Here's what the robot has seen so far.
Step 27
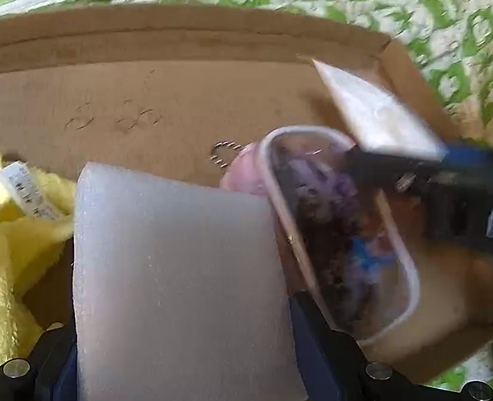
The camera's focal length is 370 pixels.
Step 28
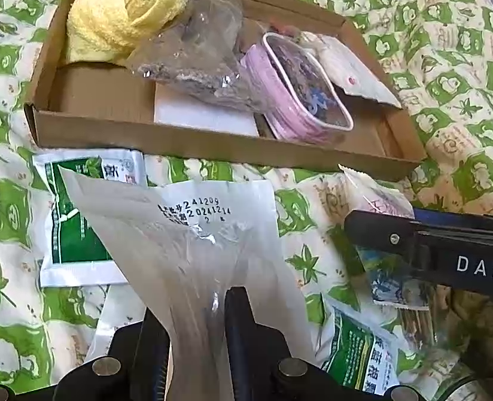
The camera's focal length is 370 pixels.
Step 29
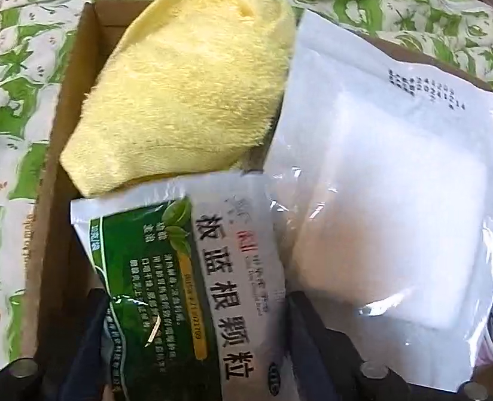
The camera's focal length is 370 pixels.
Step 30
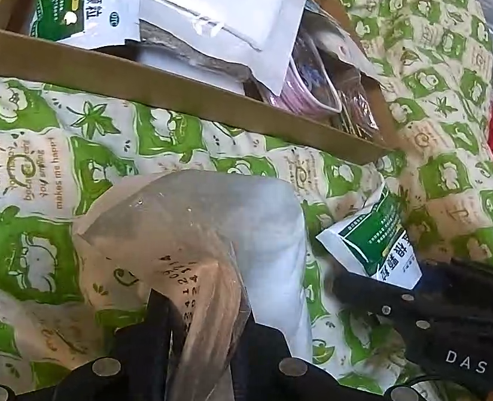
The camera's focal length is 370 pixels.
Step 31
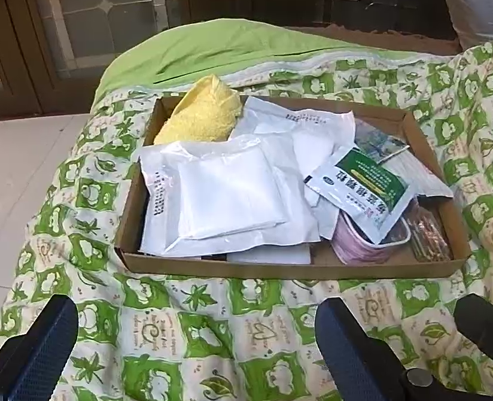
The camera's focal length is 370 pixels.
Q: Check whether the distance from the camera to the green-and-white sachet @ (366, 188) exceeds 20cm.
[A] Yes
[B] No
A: A
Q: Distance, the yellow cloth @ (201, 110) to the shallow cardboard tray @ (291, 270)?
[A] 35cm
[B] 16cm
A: B
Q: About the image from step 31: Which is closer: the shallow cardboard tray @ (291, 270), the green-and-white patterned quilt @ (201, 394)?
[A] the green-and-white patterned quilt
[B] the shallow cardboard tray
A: A
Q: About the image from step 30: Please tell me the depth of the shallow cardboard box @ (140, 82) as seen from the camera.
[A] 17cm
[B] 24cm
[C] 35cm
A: A
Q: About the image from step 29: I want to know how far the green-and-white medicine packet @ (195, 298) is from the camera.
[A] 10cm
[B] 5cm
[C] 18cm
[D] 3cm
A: A
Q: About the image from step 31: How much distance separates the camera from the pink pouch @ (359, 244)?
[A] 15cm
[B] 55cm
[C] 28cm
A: C
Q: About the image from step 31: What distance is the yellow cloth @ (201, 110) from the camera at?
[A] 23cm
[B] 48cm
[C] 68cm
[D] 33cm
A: D
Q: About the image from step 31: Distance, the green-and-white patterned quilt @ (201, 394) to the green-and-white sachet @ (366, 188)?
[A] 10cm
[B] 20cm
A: B
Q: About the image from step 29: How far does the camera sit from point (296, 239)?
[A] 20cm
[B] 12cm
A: B
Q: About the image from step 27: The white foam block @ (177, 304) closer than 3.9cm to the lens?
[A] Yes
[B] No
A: B
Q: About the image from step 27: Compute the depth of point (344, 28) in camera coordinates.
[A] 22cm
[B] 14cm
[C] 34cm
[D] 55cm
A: A
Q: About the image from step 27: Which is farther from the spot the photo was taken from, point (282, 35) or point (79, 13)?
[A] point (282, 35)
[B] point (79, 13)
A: A
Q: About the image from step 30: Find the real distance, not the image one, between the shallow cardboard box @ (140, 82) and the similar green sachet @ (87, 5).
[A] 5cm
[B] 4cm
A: A
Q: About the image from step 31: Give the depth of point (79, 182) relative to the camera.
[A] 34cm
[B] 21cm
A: A
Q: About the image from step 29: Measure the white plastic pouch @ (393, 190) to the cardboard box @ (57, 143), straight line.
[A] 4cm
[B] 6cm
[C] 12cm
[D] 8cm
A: C
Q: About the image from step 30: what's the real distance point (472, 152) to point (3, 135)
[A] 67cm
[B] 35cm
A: B
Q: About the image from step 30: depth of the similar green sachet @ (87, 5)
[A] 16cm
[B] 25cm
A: A
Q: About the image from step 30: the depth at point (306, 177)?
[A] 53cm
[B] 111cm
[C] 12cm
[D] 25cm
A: D
